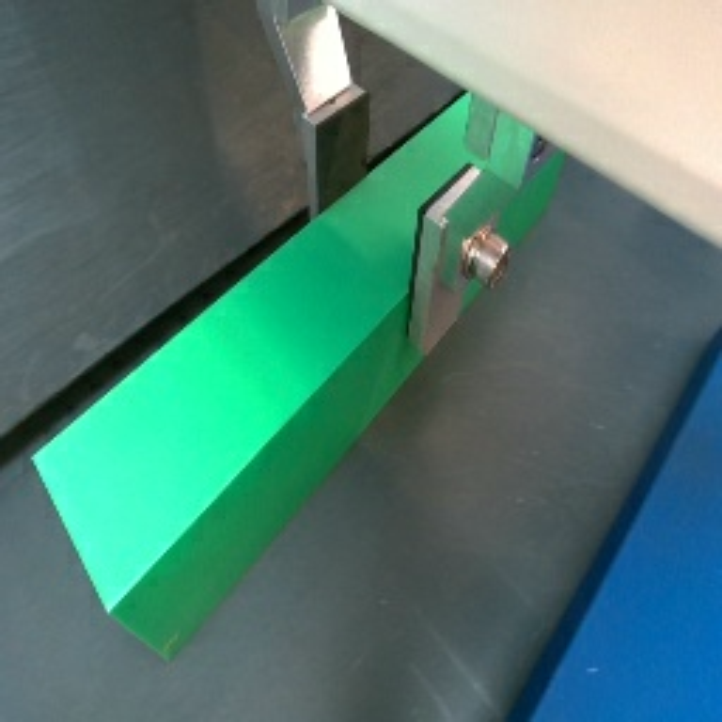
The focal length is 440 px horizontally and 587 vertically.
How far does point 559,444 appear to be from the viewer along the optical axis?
142mm

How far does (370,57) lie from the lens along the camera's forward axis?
208 millimetres

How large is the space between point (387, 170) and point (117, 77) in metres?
0.10

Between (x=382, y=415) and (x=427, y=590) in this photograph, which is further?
(x=382, y=415)

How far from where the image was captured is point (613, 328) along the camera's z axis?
0.17m

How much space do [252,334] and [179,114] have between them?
0.08m

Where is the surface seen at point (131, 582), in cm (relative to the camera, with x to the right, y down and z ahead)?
(-5.0, 3.7, 9.8)

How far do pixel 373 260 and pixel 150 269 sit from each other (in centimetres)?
8.1

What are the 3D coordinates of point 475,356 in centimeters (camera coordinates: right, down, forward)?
(4.5, -0.2, 16.1)

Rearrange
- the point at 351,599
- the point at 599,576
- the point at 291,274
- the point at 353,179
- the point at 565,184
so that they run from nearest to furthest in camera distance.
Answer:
the point at 599,576, the point at 351,599, the point at 291,274, the point at 353,179, the point at 565,184

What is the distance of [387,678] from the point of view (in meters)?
0.11

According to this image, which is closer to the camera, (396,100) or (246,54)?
(246,54)

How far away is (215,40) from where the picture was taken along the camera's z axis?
172mm

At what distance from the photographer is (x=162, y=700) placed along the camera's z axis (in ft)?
0.36

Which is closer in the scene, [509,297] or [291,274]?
[291,274]

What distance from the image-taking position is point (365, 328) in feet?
0.44

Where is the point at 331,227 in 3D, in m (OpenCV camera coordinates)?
(-0.007, -0.036, 0.154)

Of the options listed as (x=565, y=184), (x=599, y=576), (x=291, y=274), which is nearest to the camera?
(x=599, y=576)

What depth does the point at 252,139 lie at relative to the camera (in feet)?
0.59

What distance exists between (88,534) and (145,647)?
0.03 meters

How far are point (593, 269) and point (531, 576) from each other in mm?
106

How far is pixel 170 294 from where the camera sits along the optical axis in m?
0.16

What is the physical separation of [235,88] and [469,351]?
0.395 feet
